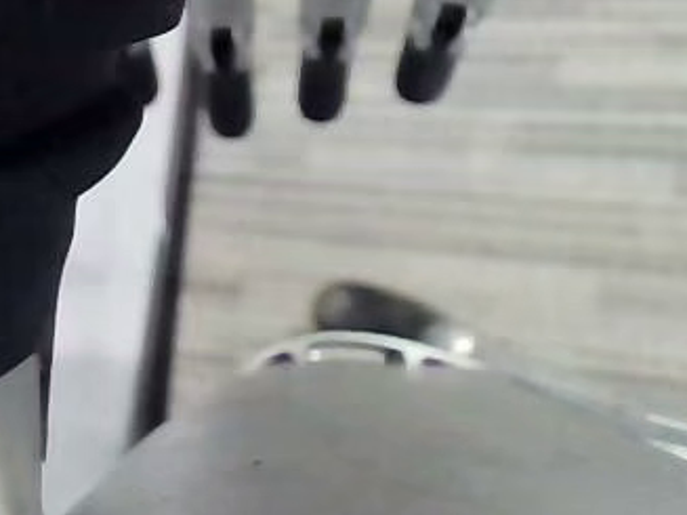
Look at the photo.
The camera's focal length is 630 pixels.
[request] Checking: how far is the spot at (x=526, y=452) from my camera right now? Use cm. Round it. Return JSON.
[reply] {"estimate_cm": 11}
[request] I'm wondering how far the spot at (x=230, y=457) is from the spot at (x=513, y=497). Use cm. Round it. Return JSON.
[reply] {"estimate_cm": 4}
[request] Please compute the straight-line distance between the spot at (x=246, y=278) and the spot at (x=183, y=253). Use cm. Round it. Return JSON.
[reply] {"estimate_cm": 8}
